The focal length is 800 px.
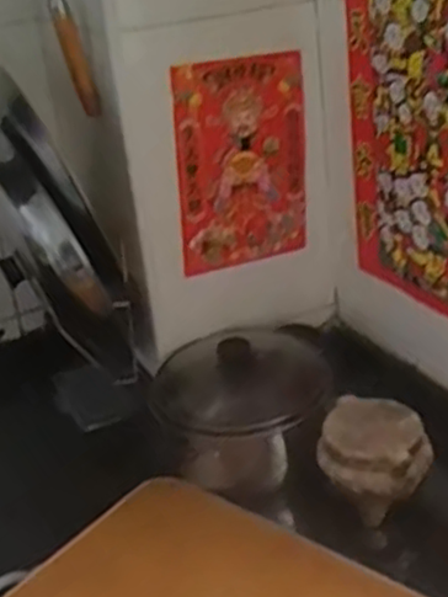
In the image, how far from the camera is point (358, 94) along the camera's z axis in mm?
885

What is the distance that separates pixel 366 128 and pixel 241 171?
153 mm

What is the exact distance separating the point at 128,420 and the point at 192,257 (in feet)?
0.74

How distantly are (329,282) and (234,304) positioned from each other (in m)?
0.13

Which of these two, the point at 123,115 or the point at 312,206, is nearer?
the point at 123,115

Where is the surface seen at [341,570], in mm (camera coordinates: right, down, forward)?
(111, 253, 787)

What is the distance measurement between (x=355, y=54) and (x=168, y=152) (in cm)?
23.4

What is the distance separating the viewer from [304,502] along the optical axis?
2.925 ft

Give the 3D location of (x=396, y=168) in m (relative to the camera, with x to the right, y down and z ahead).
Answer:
(0.191, -0.144, 0.875)

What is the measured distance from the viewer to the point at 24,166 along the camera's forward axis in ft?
2.87

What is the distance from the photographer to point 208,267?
0.97 m

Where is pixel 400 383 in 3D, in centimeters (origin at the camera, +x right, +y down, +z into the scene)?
(19.8, 9.4, 91.5)

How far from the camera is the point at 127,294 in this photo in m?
0.97

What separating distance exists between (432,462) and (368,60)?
16.67 inches

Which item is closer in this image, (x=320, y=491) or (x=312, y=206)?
(x=320, y=491)

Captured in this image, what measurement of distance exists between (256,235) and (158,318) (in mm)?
157

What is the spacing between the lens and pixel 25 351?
3.858 ft

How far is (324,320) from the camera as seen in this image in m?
1.09

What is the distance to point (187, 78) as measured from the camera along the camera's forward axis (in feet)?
2.81

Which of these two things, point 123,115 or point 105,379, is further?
point 105,379

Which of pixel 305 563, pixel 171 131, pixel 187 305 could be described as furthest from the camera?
pixel 187 305

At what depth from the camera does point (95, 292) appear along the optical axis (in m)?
0.92

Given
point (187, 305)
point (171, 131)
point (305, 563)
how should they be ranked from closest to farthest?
point (305, 563) < point (171, 131) < point (187, 305)
